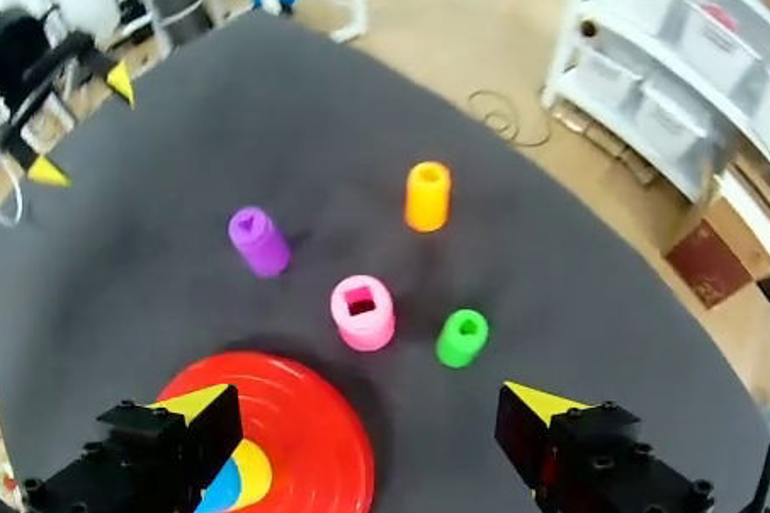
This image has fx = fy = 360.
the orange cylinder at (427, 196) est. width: 0.033 m
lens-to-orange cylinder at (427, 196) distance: 0.258 m
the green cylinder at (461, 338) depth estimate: 0.208 m
